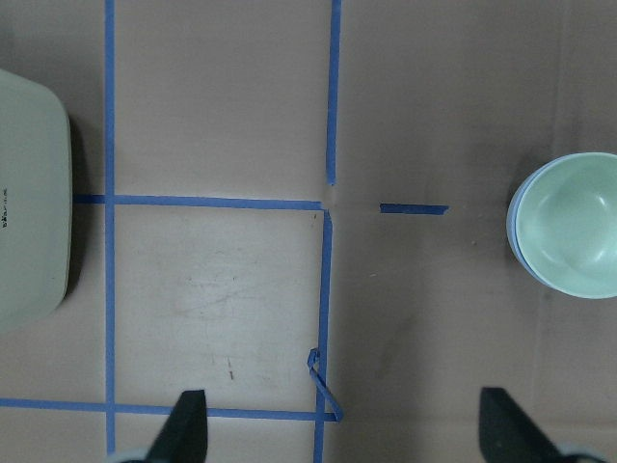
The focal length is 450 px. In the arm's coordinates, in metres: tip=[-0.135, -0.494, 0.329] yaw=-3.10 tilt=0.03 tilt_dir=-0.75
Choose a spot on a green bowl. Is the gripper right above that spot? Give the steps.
Green bowl: at (566, 214)
Spot straight below the gripper: (328, 259)
Error right in the image ≈ 0.252 m
Error up in the image ≈ 0.049 m
Image right, in the arm's axes = (cos(yaw), sin(yaw)) = (cos(-3.10), sin(-3.10)) = (-0.999, -0.042)
Image up, in the arm's axes = (-sin(yaw), cos(yaw)) = (0.042, -0.999)
Move = error right × image right + error up × image up = 0.252 × (-0.999, -0.042) + 0.049 × (0.042, -0.999) = (-0.250, -0.060) m
New position = tip + move = (-0.135, -0.494) + (-0.250, -0.060) = (-0.385, -0.554) m
Distance to move = √((-0.250)² + (-0.060)²) = 0.257 m
Lined up (within 0.02 m)? 0.257 ≥ 0.02, so no
